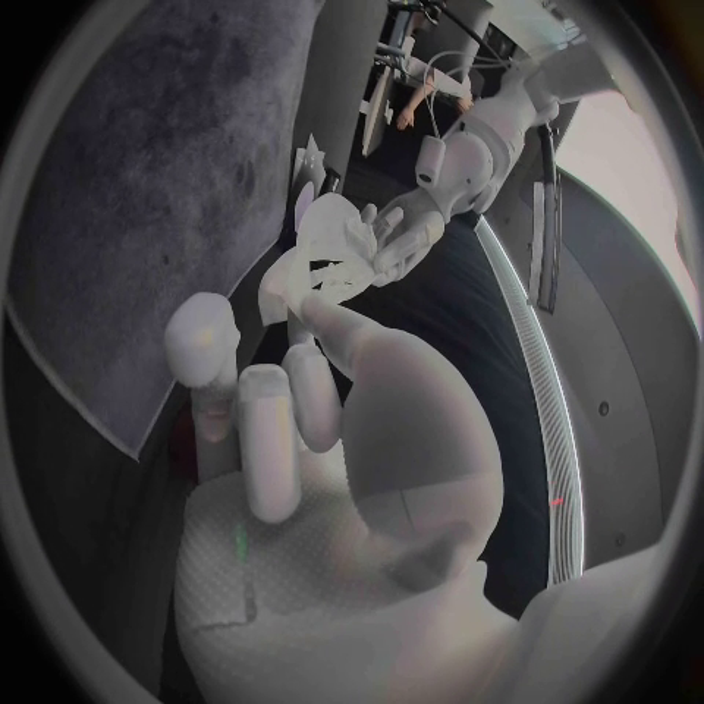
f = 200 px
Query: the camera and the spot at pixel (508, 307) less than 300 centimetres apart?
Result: yes
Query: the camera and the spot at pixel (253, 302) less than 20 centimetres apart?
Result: no
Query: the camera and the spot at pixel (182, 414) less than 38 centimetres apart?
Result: yes
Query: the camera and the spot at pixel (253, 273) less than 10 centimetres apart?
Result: no
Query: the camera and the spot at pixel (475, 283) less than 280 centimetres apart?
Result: yes
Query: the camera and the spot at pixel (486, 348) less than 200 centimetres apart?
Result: yes
